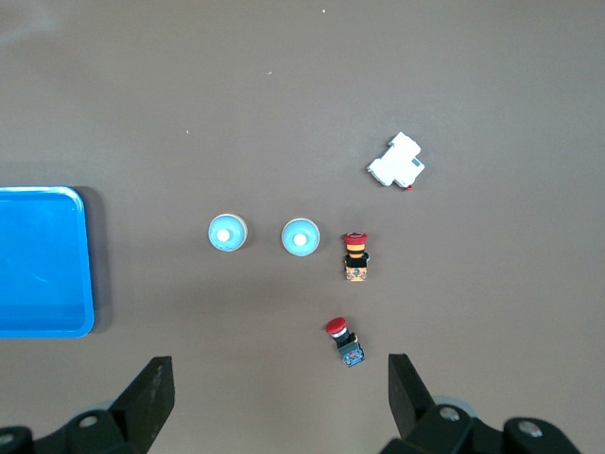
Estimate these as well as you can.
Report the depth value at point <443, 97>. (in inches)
23.1
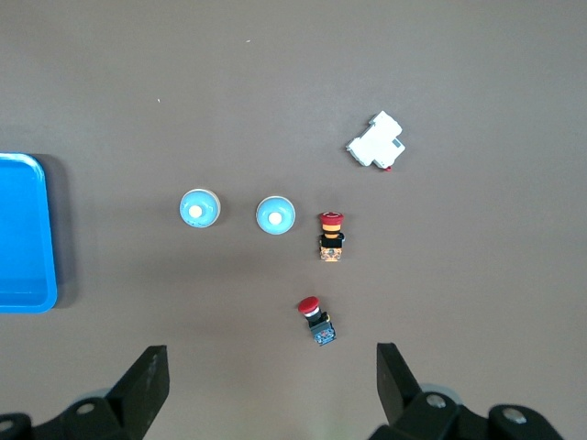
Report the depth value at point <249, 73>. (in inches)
21.6
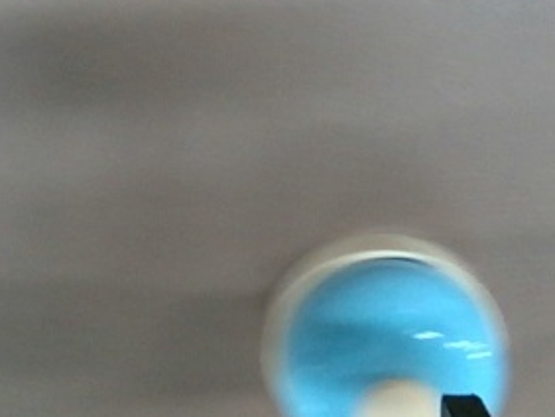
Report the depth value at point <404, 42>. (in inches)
7.7
